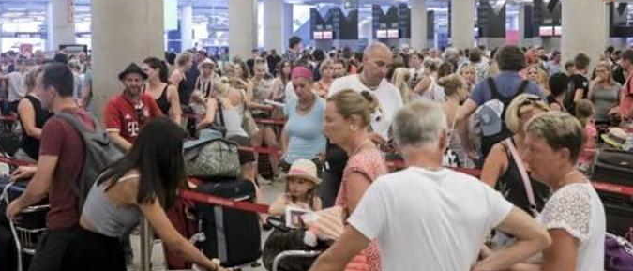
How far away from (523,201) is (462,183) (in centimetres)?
159

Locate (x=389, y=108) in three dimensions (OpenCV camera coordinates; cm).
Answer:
(54, -20, 692)

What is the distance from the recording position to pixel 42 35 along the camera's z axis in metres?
67.4

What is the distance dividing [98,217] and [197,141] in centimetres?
270

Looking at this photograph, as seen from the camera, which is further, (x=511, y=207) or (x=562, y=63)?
(x=562, y=63)

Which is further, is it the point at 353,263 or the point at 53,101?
the point at 53,101

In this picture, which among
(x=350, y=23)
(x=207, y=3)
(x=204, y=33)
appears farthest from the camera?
(x=204, y=33)

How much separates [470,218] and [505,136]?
4.34 metres

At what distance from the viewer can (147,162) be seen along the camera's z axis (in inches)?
158

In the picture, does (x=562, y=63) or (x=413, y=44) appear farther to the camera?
(x=413, y=44)

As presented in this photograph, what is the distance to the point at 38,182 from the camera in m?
4.57

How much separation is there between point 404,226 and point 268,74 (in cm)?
1350

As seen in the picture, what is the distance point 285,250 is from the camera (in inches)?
167

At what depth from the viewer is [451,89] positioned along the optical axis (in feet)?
27.6

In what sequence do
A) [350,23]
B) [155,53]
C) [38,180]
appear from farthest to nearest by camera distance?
[350,23], [155,53], [38,180]

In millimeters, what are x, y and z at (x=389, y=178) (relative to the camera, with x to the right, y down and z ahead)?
(212, 125, 2737)

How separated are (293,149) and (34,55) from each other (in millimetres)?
14006

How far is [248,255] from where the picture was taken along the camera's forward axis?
6.34 meters

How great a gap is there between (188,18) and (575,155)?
63.0m

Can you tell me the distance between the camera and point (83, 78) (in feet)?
47.5

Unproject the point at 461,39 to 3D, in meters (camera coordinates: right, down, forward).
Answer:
(5.32, -3.51, 34.56)

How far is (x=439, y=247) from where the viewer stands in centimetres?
273

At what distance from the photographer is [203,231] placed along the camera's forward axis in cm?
645
